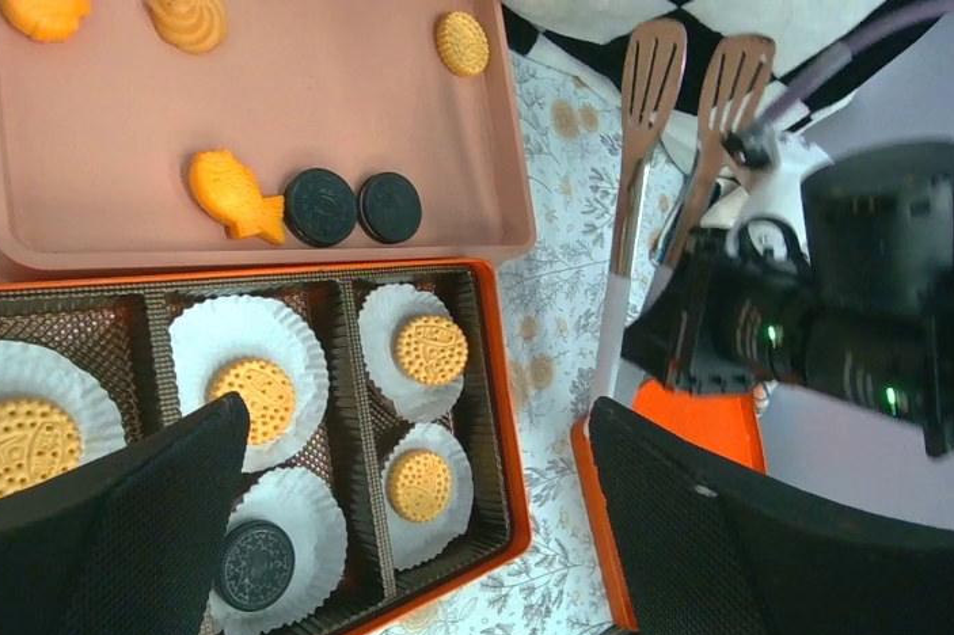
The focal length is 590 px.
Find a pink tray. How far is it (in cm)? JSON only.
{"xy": [323, 88], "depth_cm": 36.9}
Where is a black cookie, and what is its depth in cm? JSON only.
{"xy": [319, 196], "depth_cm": 34.6}
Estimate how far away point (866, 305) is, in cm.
23.9
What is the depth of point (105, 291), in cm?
25.9
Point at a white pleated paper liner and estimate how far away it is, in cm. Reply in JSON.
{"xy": [12, 369], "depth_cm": 26.3}
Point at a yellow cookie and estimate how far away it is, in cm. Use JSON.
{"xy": [16, 447], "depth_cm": 25.8}
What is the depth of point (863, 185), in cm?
22.3
